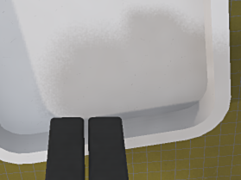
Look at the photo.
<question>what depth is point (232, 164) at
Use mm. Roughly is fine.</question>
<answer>290 millimetres, roughly.</answer>
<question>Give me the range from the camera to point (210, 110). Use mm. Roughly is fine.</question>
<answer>About 241 millimetres.</answer>
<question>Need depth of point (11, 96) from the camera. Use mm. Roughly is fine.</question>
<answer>Maybe 242 millimetres.</answer>
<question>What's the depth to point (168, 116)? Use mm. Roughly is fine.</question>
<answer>Roughly 254 millimetres from the viewpoint.</answer>
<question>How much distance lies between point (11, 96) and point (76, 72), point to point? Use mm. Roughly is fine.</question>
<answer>I'd say 39 millimetres.</answer>
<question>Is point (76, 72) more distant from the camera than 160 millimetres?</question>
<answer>yes</answer>
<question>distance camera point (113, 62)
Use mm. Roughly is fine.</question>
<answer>Depth: 234 millimetres.</answer>
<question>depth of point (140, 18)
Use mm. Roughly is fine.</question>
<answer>It's roughly 221 millimetres from the lens.</answer>
